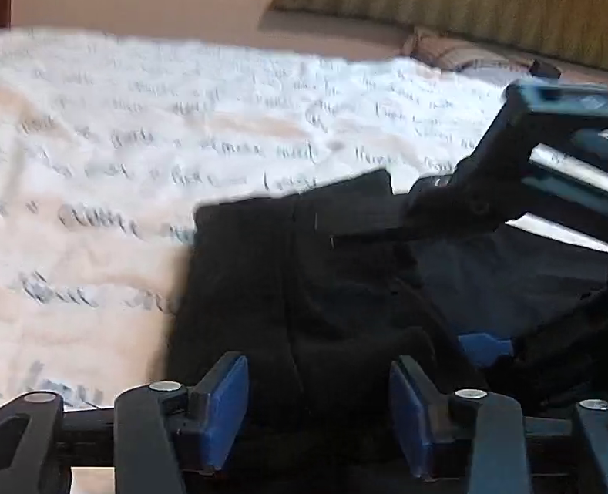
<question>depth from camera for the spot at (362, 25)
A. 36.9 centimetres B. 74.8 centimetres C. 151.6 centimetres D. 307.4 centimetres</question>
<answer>C. 151.6 centimetres</answer>
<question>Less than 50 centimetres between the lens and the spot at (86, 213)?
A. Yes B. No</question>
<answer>A. Yes</answer>
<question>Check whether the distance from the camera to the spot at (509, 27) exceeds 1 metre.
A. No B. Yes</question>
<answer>B. Yes</answer>
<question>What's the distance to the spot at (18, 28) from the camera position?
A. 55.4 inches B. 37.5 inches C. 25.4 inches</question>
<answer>A. 55.4 inches</answer>
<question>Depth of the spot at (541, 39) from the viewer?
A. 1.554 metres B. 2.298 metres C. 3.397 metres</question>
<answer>A. 1.554 metres</answer>
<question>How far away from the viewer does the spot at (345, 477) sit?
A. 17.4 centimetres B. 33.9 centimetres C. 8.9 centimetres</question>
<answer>A. 17.4 centimetres</answer>
